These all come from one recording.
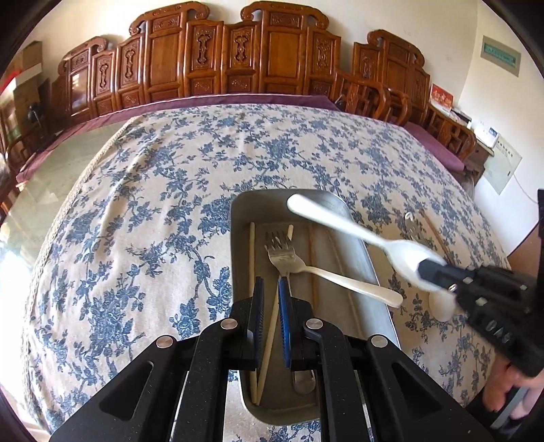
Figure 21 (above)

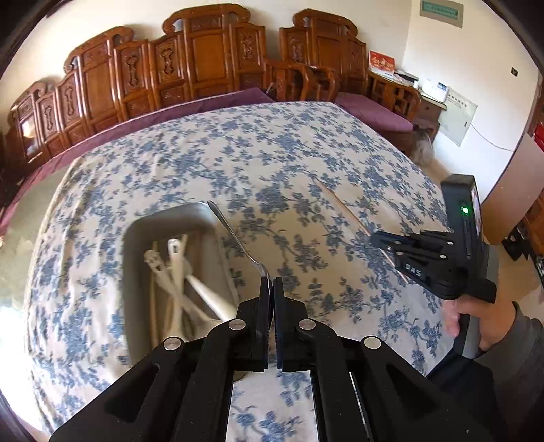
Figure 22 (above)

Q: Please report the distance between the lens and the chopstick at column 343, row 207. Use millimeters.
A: around 330 millimetres
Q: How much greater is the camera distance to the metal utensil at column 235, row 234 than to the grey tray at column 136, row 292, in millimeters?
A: around 83 millimetres
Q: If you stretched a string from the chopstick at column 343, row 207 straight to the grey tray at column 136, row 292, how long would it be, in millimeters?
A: around 326 millimetres
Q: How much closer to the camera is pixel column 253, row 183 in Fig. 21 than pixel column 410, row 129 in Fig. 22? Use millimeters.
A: 617 millimetres
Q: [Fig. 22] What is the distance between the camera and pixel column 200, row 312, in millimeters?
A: around 210 millimetres
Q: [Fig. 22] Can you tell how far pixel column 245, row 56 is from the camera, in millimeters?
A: around 926 millimetres
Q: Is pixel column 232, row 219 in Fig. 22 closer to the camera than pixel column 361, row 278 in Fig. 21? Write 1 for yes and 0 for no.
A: 0
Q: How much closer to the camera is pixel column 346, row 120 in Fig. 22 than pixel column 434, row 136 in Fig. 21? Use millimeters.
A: 476 millimetres
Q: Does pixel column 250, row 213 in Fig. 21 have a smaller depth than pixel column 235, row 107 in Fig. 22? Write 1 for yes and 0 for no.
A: 1
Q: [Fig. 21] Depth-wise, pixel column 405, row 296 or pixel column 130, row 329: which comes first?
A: pixel column 130, row 329
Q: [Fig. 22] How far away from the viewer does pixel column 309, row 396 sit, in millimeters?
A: around 166 millimetres
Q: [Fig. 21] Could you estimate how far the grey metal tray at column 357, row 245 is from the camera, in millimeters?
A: around 192 millimetres
